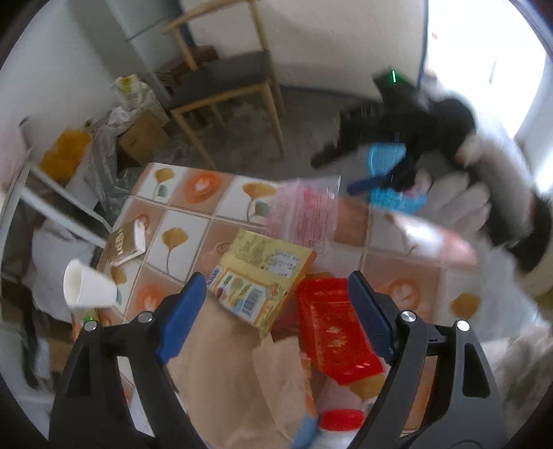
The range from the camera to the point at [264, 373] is 129 mm.
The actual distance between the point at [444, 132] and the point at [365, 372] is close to 211 mm.
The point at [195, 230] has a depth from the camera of 277 mm.
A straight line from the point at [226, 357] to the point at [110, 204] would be 1069 mm long.
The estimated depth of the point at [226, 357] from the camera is 155 mm.
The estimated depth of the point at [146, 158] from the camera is 1128 mm.
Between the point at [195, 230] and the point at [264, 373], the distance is 207 mm.
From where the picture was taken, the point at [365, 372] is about 136 mm away.
